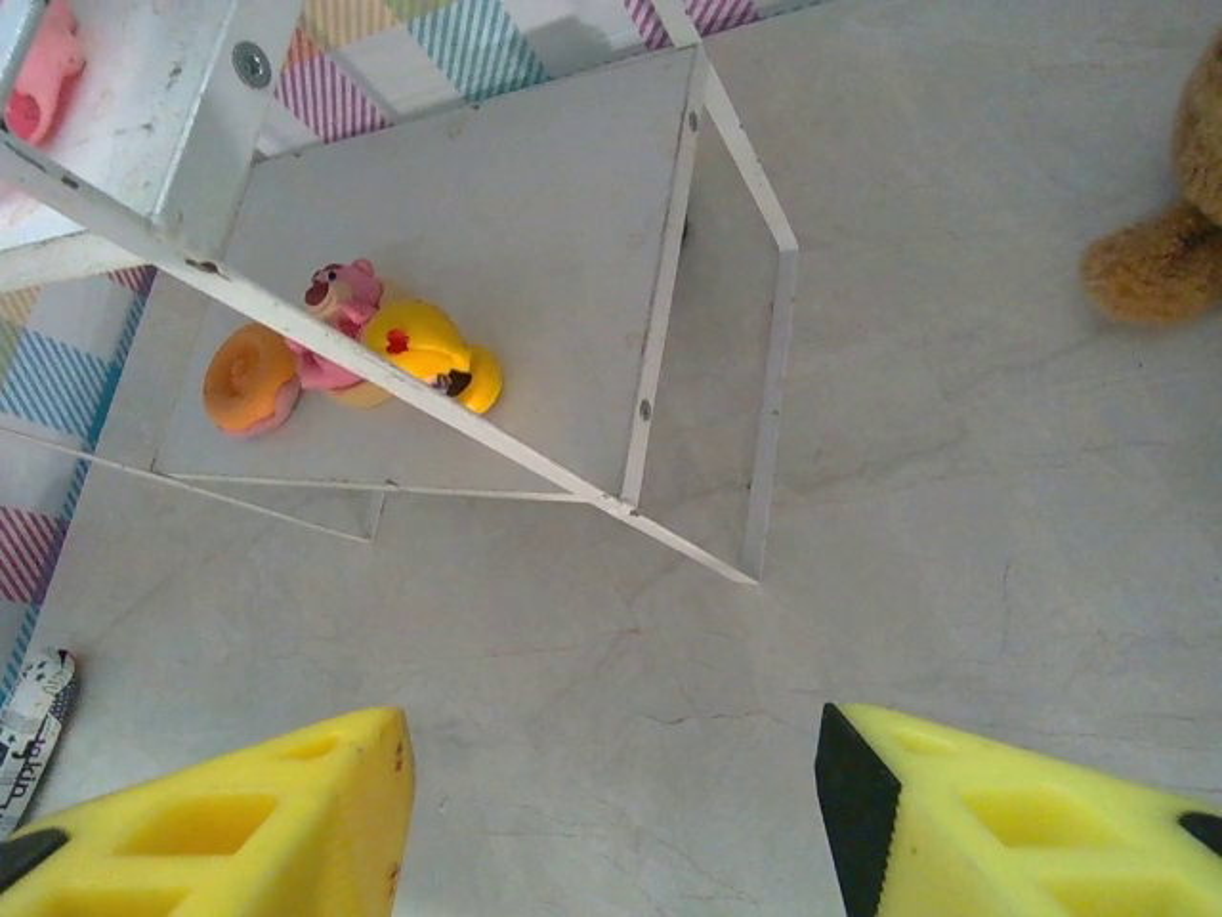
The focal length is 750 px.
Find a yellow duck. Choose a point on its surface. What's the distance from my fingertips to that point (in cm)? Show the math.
Where the fingertips would meet: at (614, 744), depth ≈ 9.3 cm
Yellow duck: at (409, 333), depth ≈ 26.5 cm
Ahead = object depth - fingertip depth = 26.5 - 9.3 = 17.2 cm
Right of the fingertips ≈ -6.9 cm
Down from the fingertips ≈ -8.0 cm
Straight-line distance = √(ahead² + right² + down²) = √(17.2² + (-6.9)² + (-8.0)²) = 20.2 cm
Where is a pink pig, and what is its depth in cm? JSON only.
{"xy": [58, 56], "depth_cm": 15.3}
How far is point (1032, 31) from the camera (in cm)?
42.3
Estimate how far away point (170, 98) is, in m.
0.13
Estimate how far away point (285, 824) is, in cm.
6.4
